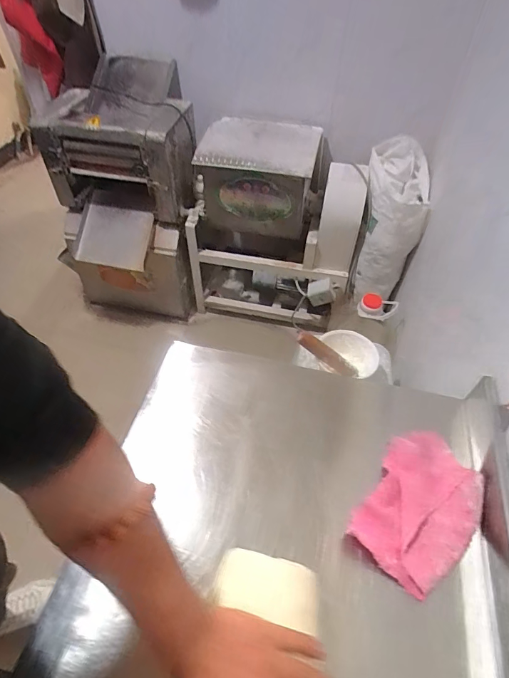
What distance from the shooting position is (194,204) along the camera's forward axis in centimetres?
161.3

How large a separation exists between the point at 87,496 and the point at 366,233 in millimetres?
1446

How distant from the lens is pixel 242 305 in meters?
1.966

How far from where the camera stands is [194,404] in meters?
0.740

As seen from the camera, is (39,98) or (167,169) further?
(39,98)

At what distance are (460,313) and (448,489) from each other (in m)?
0.996

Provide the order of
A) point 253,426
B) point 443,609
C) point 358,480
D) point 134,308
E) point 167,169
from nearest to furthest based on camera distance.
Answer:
point 443,609, point 358,480, point 253,426, point 167,169, point 134,308

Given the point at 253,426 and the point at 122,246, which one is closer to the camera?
the point at 253,426

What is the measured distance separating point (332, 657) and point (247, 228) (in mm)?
1397

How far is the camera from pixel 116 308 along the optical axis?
1918 mm

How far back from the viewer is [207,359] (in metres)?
0.807

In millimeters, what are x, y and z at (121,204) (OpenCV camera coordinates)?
(-533, -542, 1590)

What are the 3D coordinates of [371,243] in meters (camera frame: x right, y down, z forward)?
(0.457, -0.373, 1.554)

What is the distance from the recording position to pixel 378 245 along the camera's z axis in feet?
5.053

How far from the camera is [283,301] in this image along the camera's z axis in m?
1.942

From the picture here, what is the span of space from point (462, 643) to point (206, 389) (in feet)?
1.733

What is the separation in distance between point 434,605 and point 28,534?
1.191 meters

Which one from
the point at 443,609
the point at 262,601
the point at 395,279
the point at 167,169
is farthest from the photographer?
the point at 395,279

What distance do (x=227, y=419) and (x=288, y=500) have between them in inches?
6.90

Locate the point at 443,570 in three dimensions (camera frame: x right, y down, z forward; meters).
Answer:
(0.266, 0.327, 0.560)

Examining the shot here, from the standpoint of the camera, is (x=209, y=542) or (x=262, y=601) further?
(x=209, y=542)

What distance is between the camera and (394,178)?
1520 millimetres

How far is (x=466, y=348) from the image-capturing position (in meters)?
1.480
